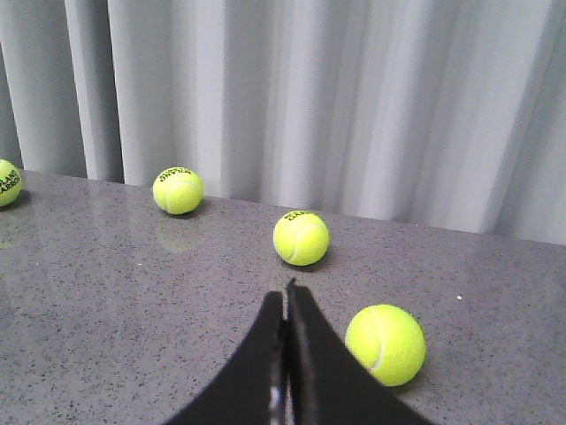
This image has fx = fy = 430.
- Ignore everything else; how wide is the Wilson tennis ball at (178, 186)? Answer in cm. Just the number.
= 6.7
- the depth at the Wilson tennis ball at (178, 186)? Answer in cm. Just the number.
= 59.0
